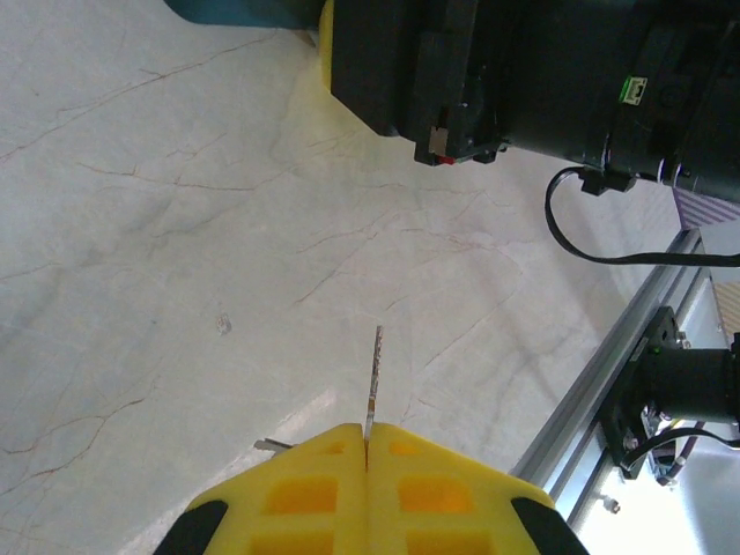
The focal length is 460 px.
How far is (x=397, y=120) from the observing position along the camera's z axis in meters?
0.17

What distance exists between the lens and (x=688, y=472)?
18.85 inches

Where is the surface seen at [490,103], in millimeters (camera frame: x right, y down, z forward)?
(42, -58, 150)

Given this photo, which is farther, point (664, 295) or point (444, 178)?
point (664, 295)

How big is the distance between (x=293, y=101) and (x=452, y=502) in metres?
0.18

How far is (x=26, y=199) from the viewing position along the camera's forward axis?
0.438 ft

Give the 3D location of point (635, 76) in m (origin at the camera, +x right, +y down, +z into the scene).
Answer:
(0.074, -0.055, 0.123)

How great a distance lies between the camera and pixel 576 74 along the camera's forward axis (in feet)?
0.43

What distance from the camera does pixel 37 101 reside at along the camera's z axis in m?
0.14

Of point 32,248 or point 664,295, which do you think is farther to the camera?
point 664,295

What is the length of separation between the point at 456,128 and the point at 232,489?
12.1cm

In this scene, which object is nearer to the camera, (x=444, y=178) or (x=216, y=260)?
(x=216, y=260)

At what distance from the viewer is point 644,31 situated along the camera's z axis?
0.12 meters

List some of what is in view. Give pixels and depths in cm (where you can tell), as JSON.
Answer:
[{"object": "aluminium rail", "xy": [601, 370], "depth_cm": 37.0}, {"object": "key", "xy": [372, 387]}]

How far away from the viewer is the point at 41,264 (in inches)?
5.28

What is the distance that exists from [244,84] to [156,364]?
0.379 ft

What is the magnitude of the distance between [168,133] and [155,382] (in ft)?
0.29

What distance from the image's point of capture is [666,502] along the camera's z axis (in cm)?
43.1
